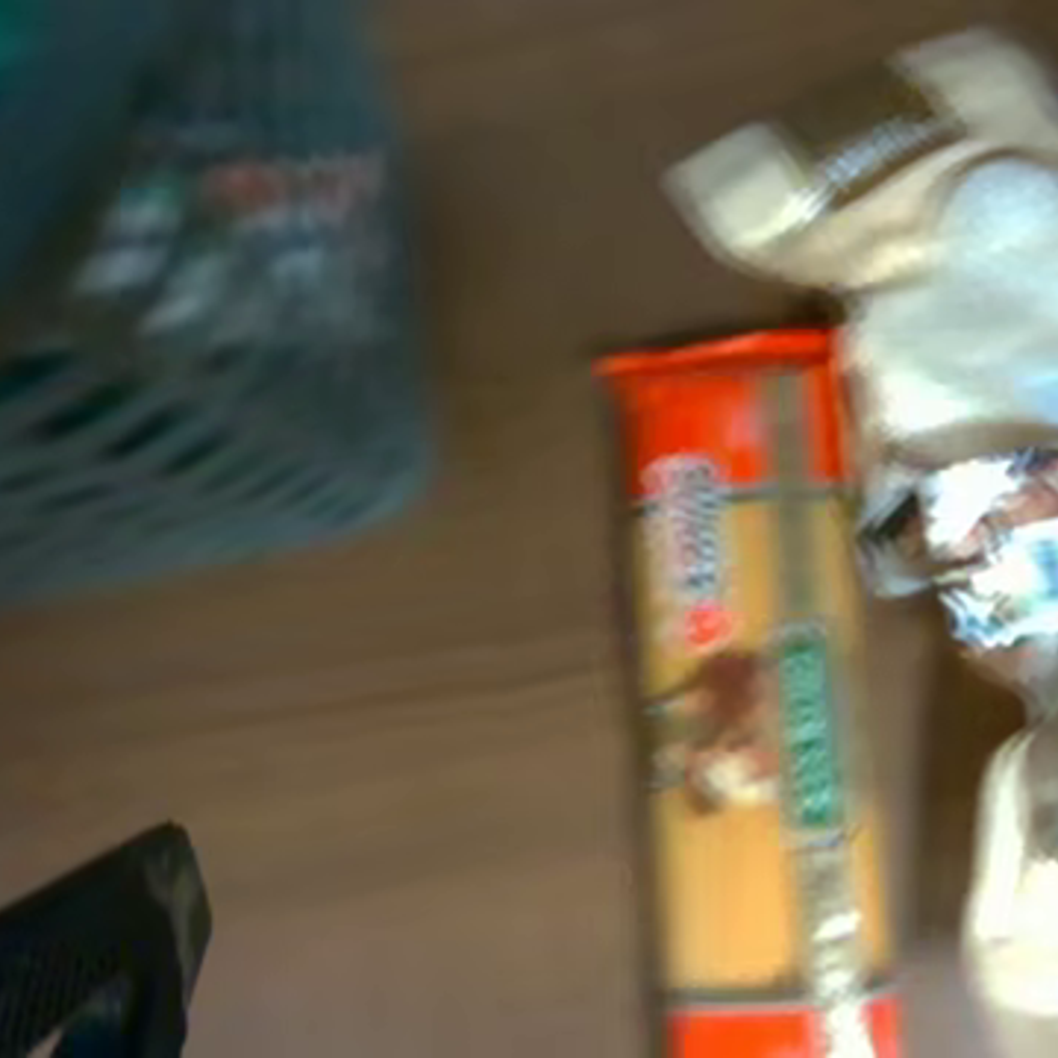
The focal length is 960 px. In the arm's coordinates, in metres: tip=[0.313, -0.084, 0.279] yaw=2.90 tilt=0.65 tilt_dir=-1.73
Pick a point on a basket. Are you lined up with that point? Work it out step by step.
Basket: pixel (86, 398)
Going straight down, the gripper lands at: (723, 775)
Gap right in the picture ≈ -0.126 m
Gap up in the picture ≈ 0.079 m
Picture right, in the arm's axes = (cos(yaw), sin(yaw)) = (cos(2.90), sin(2.90)) = (-0.971, 0.239)
Picture up, in the arm's axes = (-sin(yaw), cos(yaw)) = (-0.239, -0.971)
Move = gap right × picture right + gap up × picture up = -0.126 × (-0.971, 0.239) + 0.079 × (-0.239, -0.971) = (0.103, -0.107) m
Goal = tip + move = (0.313, -0.084) + (0.103, -0.107) = (0.416, -0.191) m
Length of the move = √(0.103² + (-0.107)²) = 0.149 m
Lined up (within 0.02 m)? 0.149 ≥ 0.02, so no
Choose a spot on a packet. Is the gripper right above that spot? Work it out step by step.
Packet: pixel (747, 606)
Going straight down, the gripper lands at: (723, 775)
Gap right in the picture ≈ 0.009 m
Gap up in the picture ≈ 0.061 m
Picture right, in the arm's axes = (cos(yaw), sin(yaw)) = (cos(2.90), sin(2.90)) = (-0.971, 0.239)
Picture up, in the arm's axes = (-sin(yaw), cos(yaw)) = (-0.239, -0.971)
Move = gap right × picture right + gap up × picture up = 0.009 × (-0.971, 0.239) + 0.061 × (-0.239, -0.971) = (-0.023, -0.057) m
Goal = tip + move = (0.313, -0.084) + (-0.023, -0.057) = (0.290, -0.141) m
Length of the move = √((-0.023)² + (-0.057)²) = 0.061 m
Lined up (within 0.02 m)? 0.061 ≥ 0.02, so no
